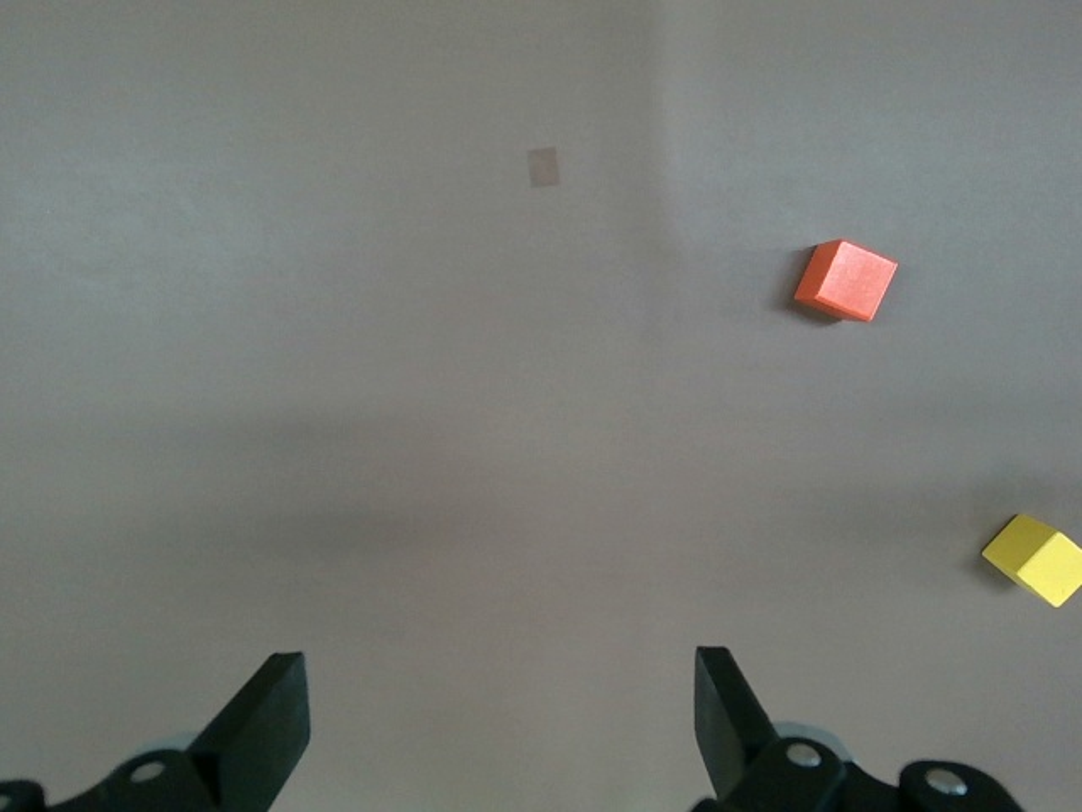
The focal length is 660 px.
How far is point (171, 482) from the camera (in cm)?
57.7
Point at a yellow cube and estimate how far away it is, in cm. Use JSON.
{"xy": [1032, 550], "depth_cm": 53.9}
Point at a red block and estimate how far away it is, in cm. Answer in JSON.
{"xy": [847, 278], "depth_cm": 49.5}
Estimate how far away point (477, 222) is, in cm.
53.6
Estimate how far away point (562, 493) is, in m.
0.575
